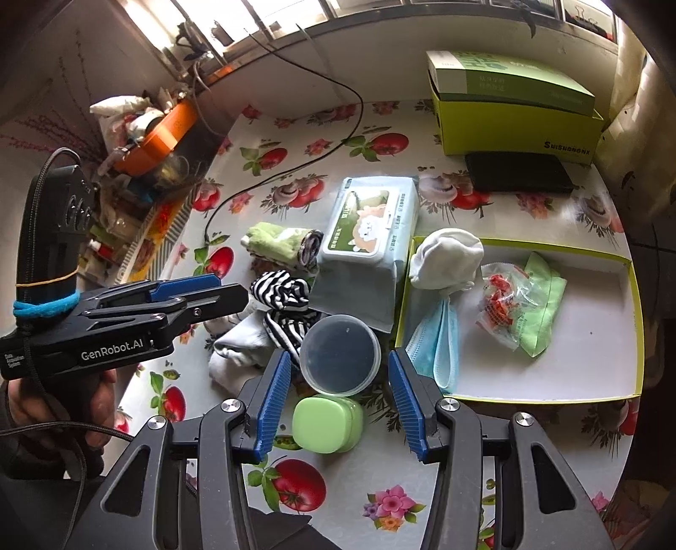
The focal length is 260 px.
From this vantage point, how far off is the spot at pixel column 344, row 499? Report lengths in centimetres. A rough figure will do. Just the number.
20
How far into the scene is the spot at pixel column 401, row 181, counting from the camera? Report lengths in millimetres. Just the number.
267
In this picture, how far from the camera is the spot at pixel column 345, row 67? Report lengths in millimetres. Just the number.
378
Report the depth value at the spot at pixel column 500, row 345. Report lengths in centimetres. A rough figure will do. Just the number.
21
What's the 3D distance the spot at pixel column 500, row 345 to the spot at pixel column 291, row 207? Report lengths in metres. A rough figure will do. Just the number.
0.35
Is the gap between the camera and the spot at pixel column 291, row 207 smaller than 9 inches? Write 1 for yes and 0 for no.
0
